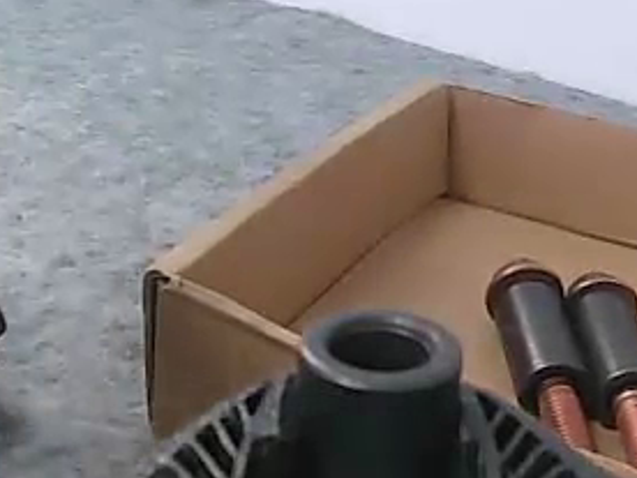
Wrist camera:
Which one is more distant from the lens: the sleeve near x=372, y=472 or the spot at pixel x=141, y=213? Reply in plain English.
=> For the sleeve near x=372, y=472 versus the spot at pixel x=141, y=213, the deeper object is the spot at pixel x=141, y=213.
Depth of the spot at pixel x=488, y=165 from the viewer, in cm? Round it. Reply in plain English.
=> The camera sees the spot at pixel x=488, y=165 at a depth of 33 centimeters.
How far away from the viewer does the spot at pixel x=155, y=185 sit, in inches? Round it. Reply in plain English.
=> In camera coordinates, the spot at pixel x=155, y=185 has a depth of 14 inches.
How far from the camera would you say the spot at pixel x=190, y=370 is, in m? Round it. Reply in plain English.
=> In this image, the depth of the spot at pixel x=190, y=370 is roughly 0.22 meters.
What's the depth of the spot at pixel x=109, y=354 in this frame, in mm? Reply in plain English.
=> Looking through the camera, the spot at pixel x=109, y=354 is about 263 millimeters away.
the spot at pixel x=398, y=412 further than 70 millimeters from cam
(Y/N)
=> Y
